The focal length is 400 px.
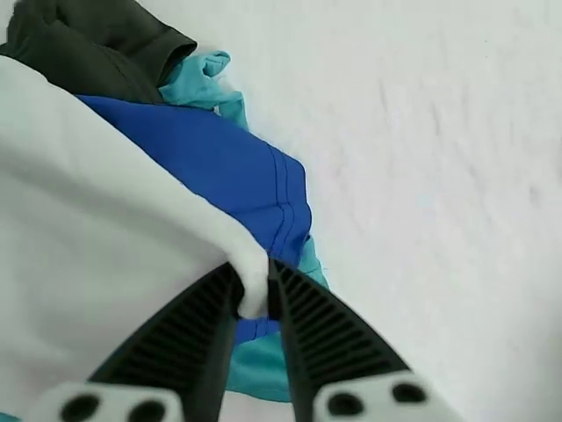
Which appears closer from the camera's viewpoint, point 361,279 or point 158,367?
point 158,367

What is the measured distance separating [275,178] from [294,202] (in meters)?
0.021

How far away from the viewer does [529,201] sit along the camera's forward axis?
245 millimetres

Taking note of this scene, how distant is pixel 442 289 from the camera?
259 millimetres

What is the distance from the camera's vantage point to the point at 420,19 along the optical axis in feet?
0.763

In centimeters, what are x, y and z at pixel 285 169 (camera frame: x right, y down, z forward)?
(0.3, -2.5, 23.7)

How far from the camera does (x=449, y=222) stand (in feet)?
0.825

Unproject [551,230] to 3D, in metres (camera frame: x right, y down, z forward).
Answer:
(0.168, 0.013, 0.247)

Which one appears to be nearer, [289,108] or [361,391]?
[361,391]

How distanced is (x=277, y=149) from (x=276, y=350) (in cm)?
13.2

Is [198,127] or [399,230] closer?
[198,127]

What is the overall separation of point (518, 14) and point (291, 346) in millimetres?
237

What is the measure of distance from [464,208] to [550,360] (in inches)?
4.68

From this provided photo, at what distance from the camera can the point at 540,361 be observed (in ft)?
0.861

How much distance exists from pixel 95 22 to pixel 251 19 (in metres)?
0.088

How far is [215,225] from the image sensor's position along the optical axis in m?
0.139

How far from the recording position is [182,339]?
0.098m

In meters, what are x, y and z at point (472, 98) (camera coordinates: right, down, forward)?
(0.114, -0.066, 0.237)

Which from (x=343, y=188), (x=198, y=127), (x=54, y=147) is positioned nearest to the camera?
(x=54, y=147)

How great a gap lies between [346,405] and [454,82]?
0.215 m

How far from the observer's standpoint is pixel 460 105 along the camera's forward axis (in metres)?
0.238

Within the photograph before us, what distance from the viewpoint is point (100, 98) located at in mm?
192

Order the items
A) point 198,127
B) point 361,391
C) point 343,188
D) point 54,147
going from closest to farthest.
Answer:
1. point 361,391
2. point 54,147
3. point 198,127
4. point 343,188
